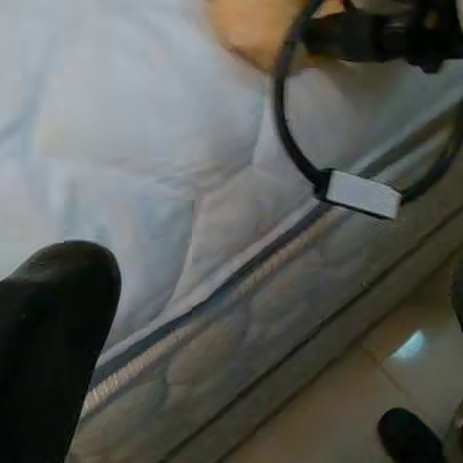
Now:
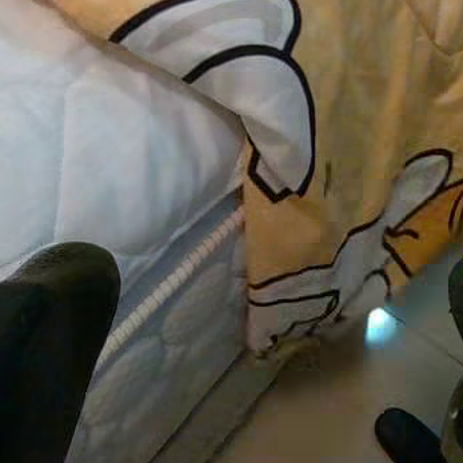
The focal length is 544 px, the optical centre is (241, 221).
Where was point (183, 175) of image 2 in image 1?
hidden
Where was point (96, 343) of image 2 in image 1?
on the gripper
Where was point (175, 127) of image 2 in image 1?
hidden
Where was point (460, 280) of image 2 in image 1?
on the gripper
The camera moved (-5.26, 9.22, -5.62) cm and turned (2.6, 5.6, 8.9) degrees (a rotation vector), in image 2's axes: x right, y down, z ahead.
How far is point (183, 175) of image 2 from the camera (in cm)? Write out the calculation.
In image 1: hidden, so can't triangulate
Estimated depth ≈ 29.8 cm
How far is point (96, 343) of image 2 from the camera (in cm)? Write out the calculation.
In image 1: it moves with the camera, so can't triangulate
Estimated depth ≈ 9.5 cm
